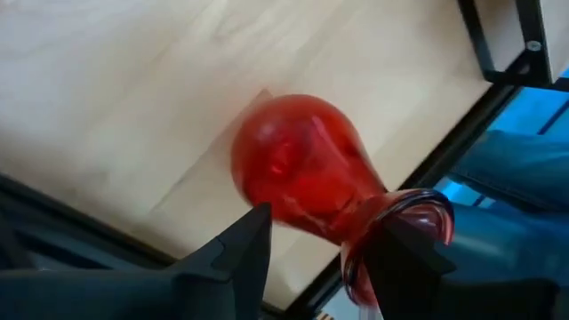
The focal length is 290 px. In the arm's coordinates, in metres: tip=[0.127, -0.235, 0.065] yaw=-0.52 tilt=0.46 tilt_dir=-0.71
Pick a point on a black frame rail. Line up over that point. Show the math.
Black frame rail: pixel (536, 36)
Spot straight below the gripper: (244, 143)
Gap right in the picture ≈ 0.179 m
Gap up in the picture ≈ 0.059 m
Picture right, in the arm's axes = (cos(yaw), sin(yaw)) = (cos(-0.52), sin(-0.52)) = (0.868, -0.497)
Picture up, in the arm's axes = (-sin(yaw), cos(yaw)) = (0.497, 0.868)
Move = gap right × picture right + gap up × picture up = 0.179 × (0.868, -0.497) + 0.059 × (0.497, 0.868) = (0.185, -0.038) m
Target = tip + move = (0.127, -0.235) + (0.185, -0.038) = (0.312, -0.273) m
Distance to move = √(0.185² + (-0.038)²) = 0.189 m
Lined up to begin with (within 0.02 m)? 0.189 ≥ 0.02, so no
